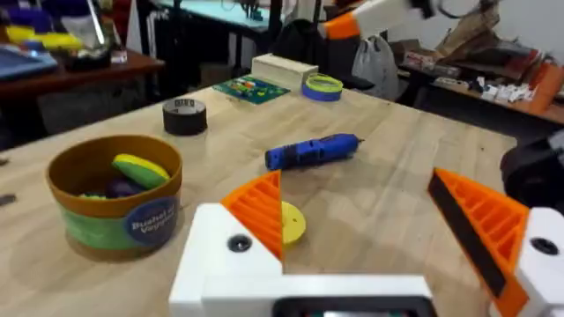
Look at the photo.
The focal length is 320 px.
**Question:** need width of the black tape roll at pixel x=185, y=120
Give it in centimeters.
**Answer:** 8.1 cm

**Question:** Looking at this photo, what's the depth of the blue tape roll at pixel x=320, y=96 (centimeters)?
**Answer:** The blue tape roll at pixel x=320, y=96 sits about 90.3 cm away.

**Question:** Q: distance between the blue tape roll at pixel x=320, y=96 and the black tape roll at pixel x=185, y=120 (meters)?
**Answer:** Just about 0.421 m.

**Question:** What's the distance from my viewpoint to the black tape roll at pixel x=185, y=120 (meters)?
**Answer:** About 0.624 m from the camera.

